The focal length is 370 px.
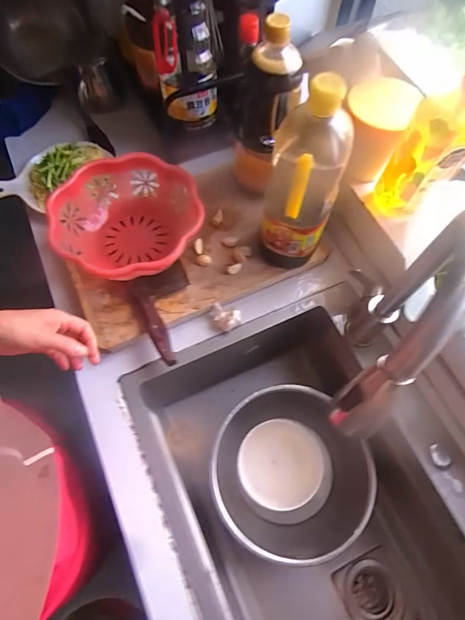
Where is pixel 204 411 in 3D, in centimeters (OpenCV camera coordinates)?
(-6.1, 22.1, 79.8)

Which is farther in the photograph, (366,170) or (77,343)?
(366,170)

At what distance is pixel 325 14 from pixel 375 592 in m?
1.332

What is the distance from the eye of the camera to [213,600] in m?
0.512

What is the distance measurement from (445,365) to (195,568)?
0.476 metres

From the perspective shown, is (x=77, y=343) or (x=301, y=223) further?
(x=301, y=223)

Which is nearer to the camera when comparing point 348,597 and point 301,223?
point 301,223

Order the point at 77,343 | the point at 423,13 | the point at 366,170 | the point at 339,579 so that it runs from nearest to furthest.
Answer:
the point at 77,343
the point at 366,170
the point at 339,579
the point at 423,13

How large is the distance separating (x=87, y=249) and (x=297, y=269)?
381mm

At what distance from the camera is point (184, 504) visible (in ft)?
1.836

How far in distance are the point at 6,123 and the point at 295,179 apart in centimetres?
72.6

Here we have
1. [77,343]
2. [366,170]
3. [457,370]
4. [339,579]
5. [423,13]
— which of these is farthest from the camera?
[423,13]

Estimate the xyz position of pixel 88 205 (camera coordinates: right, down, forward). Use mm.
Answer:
(-270, -196, 690)

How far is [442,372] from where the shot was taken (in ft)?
1.896

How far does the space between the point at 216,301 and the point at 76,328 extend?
0.240 meters

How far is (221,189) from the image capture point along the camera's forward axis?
2.435 feet

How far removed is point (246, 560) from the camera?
69.7 centimetres

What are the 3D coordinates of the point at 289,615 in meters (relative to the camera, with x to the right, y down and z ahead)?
(0.101, 0.543, 0.655)

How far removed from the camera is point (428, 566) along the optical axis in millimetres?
657

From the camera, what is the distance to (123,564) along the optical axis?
901 millimetres

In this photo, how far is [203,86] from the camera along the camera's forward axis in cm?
69.5

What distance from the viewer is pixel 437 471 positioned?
57.3 centimetres

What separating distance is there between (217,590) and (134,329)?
413 mm
